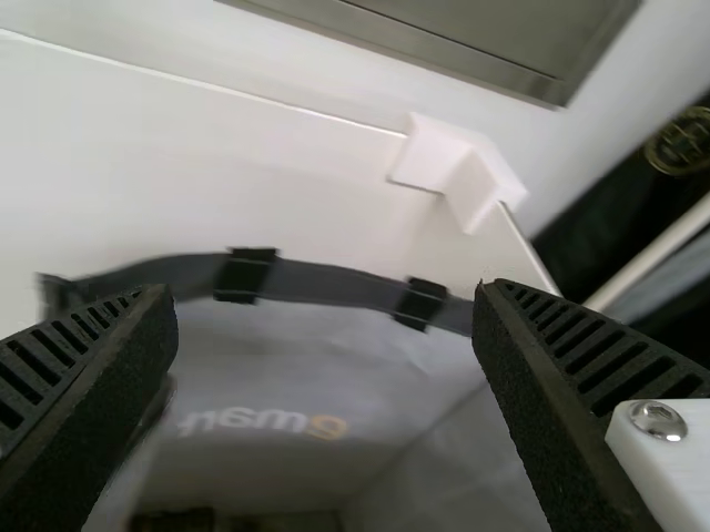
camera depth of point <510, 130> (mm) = 644
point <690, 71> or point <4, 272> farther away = point <690, 71>
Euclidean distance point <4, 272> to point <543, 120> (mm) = 709
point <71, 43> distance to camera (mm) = 457
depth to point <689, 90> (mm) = 642
